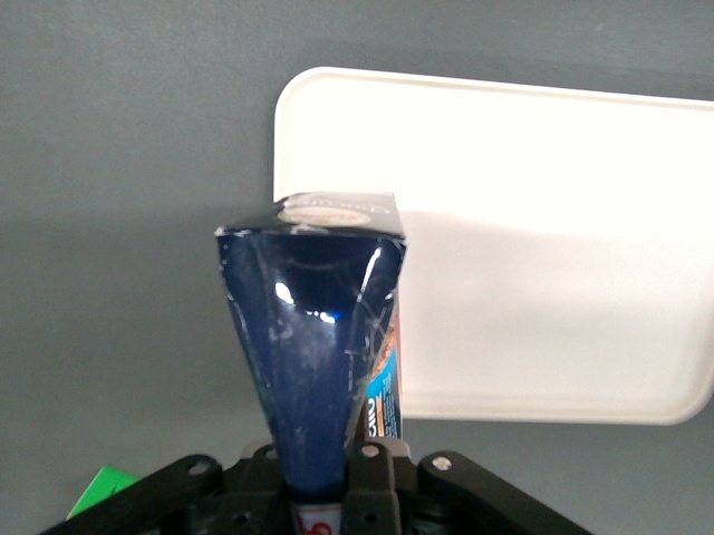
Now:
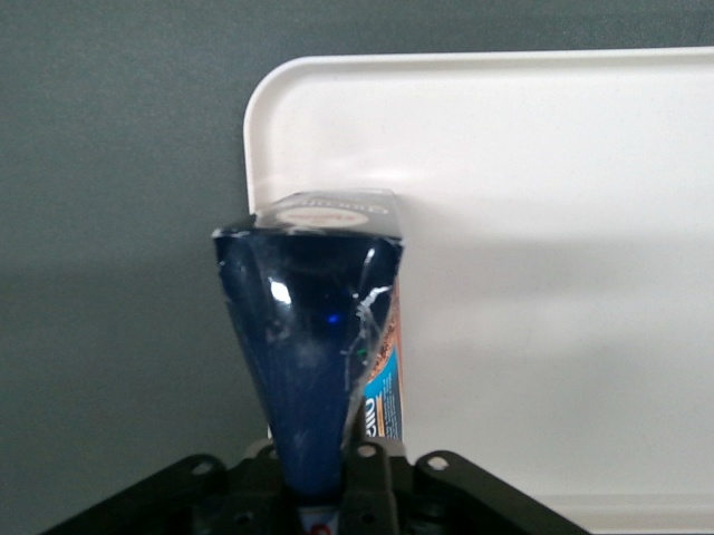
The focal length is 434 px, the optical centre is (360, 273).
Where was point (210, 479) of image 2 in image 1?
on the gripper
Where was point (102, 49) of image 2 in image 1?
out of view
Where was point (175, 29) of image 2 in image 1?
out of view
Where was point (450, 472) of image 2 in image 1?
on the gripper
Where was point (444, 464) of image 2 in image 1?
on the gripper
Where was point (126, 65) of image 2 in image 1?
out of view
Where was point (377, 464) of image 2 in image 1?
on the gripper
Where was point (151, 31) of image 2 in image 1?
out of view
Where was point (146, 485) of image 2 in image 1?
on the gripper
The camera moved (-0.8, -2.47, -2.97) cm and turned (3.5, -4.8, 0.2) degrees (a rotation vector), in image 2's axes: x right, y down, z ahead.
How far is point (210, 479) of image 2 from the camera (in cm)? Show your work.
Match in image 1: it moves with the camera, so can't triangulate
Depth: about 10.5 cm
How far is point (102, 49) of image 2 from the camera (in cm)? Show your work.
Match in image 1: out of view, so can't triangulate
Depth: about 21.5 cm
